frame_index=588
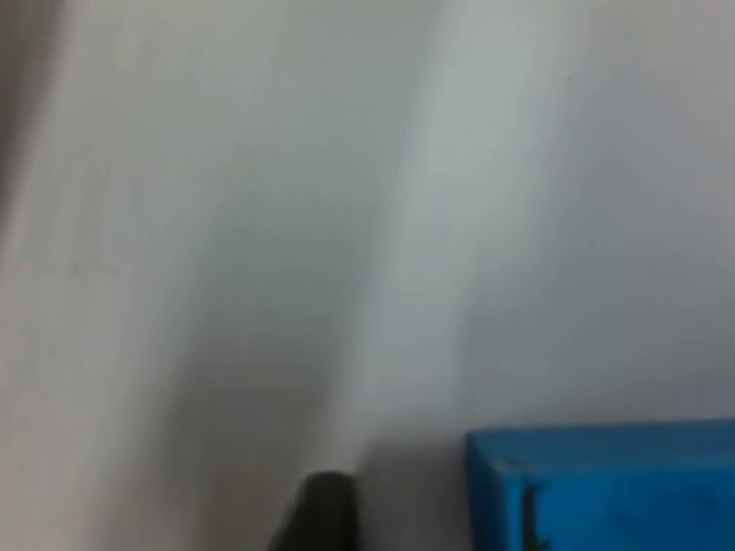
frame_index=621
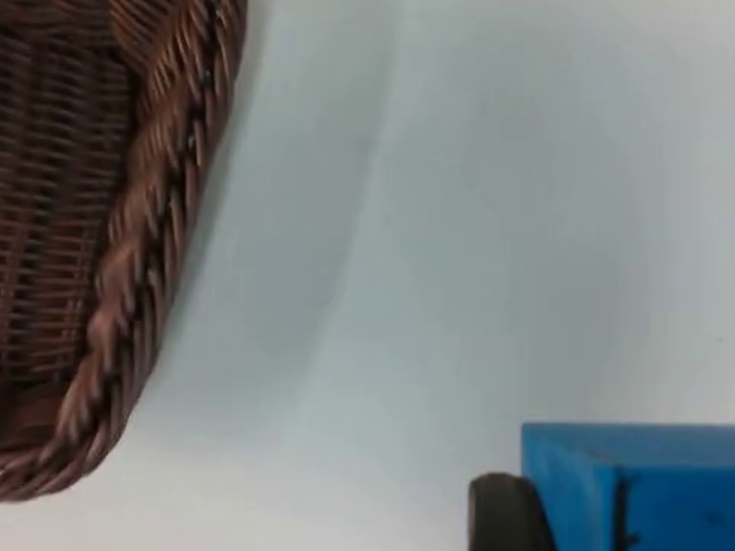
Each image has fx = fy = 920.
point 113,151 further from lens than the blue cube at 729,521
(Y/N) Y.
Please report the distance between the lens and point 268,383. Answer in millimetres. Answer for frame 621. 348
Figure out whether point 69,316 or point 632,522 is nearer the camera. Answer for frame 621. point 632,522
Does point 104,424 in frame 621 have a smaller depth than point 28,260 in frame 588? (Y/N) N.
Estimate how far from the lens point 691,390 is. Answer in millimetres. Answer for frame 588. 125
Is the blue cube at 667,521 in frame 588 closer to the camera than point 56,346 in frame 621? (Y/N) Y.
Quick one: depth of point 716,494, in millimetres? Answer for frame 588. 79
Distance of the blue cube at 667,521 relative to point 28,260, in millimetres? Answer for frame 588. 91
